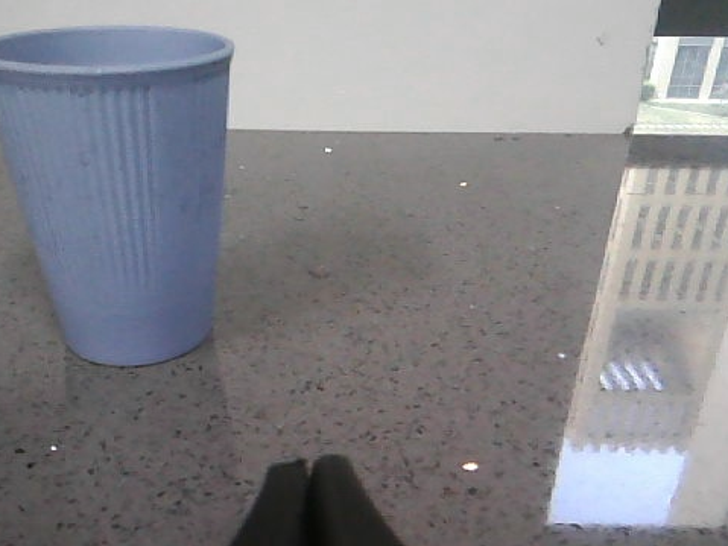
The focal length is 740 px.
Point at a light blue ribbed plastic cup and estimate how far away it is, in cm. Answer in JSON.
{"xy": [111, 114], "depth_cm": 21.7}
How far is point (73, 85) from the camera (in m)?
0.212
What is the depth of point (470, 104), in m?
0.551
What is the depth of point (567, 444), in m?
0.236
